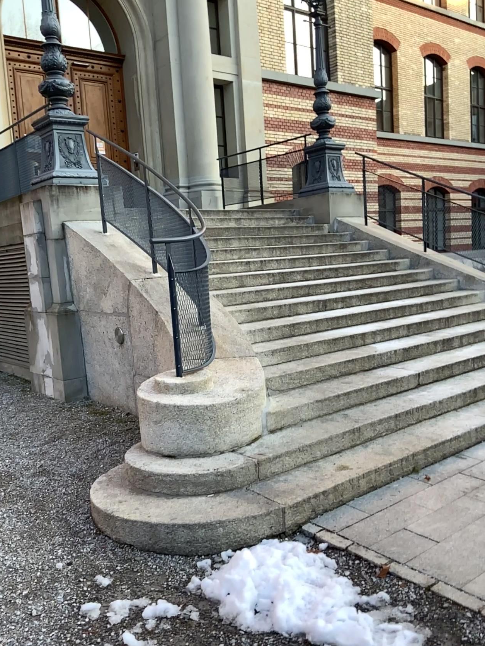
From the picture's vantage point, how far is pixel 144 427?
3751 mm

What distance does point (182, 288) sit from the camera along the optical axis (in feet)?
14.2

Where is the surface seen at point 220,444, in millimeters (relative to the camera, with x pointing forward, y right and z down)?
(3767, -138, 751)

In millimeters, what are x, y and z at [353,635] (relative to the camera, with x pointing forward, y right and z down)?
(2439, 443, 1252)

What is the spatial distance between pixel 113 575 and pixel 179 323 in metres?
1.96

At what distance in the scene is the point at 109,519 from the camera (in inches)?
131

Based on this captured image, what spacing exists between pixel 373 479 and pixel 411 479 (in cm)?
26

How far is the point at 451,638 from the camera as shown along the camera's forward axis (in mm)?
2426

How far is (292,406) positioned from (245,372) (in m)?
0.44

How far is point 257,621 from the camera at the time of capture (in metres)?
2.54

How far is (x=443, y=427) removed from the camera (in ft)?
14.8

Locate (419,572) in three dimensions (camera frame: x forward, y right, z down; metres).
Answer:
(2.89, 0.84, 1.18)

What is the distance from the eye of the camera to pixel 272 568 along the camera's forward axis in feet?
9.40

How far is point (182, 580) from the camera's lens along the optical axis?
2897 mm

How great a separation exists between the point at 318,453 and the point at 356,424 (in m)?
0.51

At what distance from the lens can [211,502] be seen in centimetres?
335

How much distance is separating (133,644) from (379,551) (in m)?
1.31
